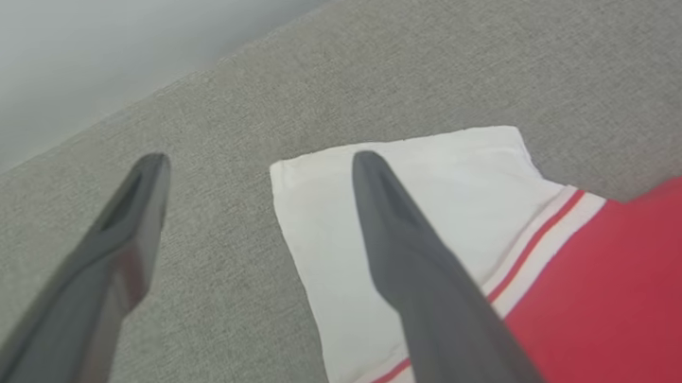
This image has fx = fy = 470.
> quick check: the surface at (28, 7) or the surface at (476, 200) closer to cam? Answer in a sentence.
Comparing how far the surface at (28, 7) and the surface at (476, 200) are from the camera, the nearer is the surface at (476, 200).
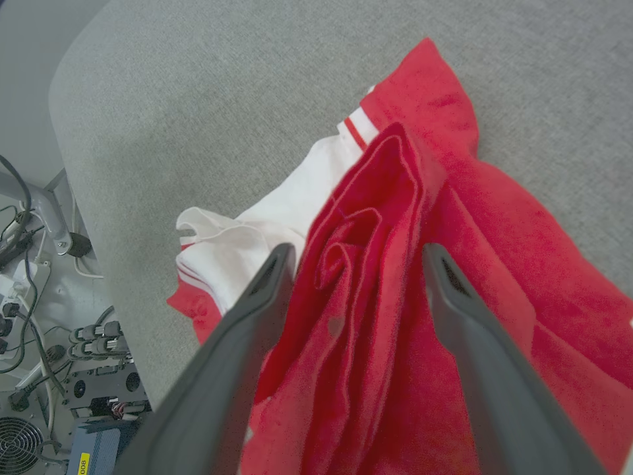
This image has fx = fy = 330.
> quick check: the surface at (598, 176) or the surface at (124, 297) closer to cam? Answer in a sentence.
Comparing how far the surface at (598, 176) and the surface at (124, 297) are from the camera, the nearer is the surface at (598, 176).
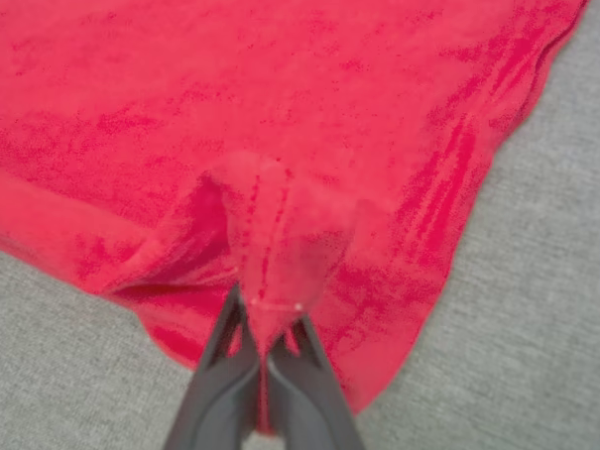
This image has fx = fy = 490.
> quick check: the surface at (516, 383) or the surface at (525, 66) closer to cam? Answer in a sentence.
Comparing how far the surface at (516, 383) and the surface at (525, 66) are from the camera, the nearer is the surface at (516, 383).
